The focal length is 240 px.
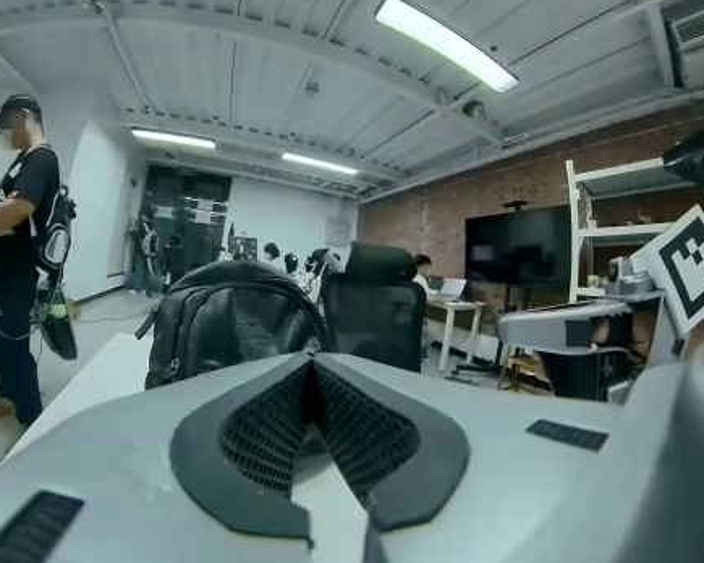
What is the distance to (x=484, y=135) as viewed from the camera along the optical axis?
8.111 ft

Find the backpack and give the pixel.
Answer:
(233,325)

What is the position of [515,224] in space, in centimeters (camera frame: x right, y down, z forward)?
(169.6, -52.3, 232.1)

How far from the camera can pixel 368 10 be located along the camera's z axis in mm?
1144

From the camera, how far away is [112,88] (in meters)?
1.53

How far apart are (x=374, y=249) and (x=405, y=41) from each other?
186.1 centimetres

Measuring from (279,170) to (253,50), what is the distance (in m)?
2.79

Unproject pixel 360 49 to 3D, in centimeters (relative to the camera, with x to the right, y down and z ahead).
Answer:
(15.7, -195.5, 154.8)

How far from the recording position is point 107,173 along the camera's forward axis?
2.24 meters

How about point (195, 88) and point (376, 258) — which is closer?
point (376, 258)

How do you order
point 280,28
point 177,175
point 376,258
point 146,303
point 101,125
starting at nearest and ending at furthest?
point 376,258
point 280,28
point 101,125
point 146,303
point 177,175

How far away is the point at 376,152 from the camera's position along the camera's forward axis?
3.55 metres

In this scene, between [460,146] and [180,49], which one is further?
[460,146]

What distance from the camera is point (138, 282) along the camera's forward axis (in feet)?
11.72

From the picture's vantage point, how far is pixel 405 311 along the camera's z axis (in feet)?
3.64

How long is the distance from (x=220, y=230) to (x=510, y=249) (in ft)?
15.20

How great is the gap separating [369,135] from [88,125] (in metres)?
3.76

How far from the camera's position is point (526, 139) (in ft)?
7.71
